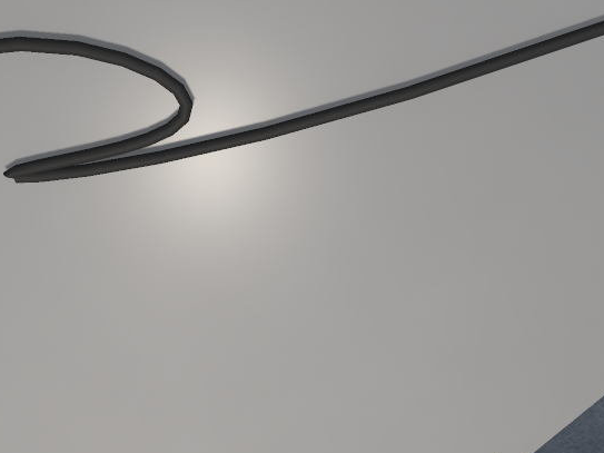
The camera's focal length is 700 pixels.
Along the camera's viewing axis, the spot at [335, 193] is three hundred forty millimetres out.
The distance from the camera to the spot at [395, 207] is three hundred forty-five millimetres.
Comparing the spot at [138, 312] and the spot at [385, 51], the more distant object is the spot at [138, 312].
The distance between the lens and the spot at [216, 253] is three hundred fifty-six millimetres.
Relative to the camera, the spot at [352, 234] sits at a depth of three hundred fifty-two millimetres.
